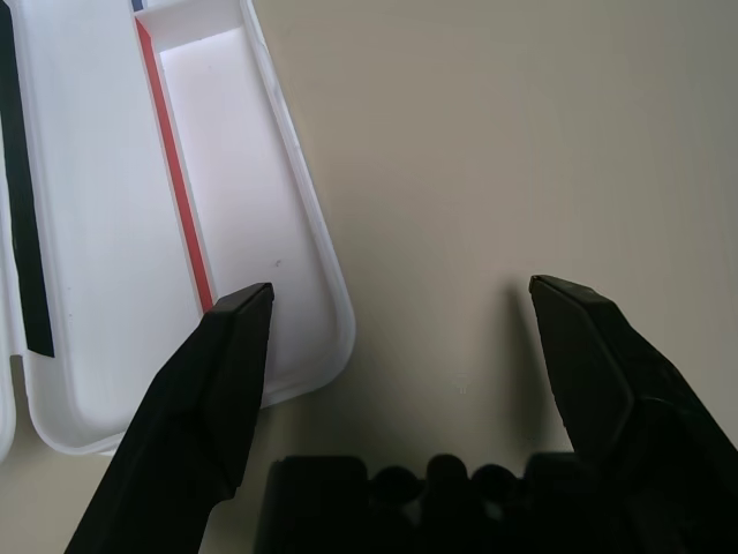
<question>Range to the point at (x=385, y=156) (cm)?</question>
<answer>14.4 cm</answer>
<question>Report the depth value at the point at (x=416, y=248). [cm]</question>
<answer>13.5 cm</answer>
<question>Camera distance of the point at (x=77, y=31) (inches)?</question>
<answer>6.4 in</answer>
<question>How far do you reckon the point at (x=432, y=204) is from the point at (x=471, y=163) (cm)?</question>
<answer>1.9 cm</answer>
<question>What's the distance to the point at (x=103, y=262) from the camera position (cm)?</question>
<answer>14.0 cm</answer>
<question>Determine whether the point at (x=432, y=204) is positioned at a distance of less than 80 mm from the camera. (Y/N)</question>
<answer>N</answer>
